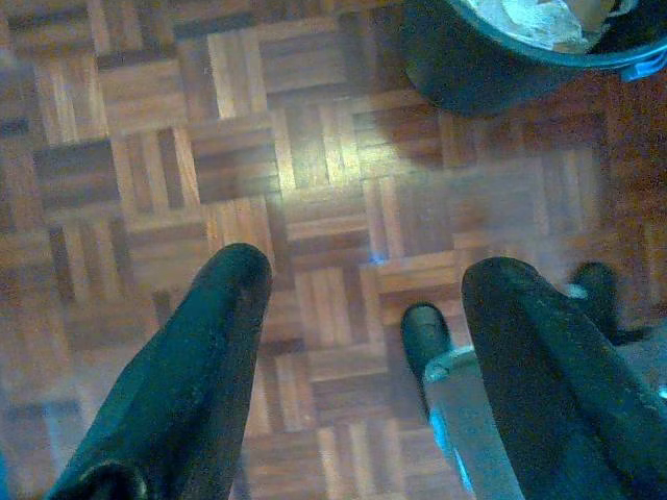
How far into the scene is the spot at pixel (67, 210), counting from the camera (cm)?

About 64.9 cm.

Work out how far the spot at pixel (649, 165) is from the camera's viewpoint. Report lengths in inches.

I'd estimate 24.4 in.

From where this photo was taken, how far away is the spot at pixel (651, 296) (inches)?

24.6 in.

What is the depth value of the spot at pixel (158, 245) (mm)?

It's about 650 mm away.

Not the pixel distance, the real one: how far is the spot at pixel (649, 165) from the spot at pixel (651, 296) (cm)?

That's roughly 19.5 cm.

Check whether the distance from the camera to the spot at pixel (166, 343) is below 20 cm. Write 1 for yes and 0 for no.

1

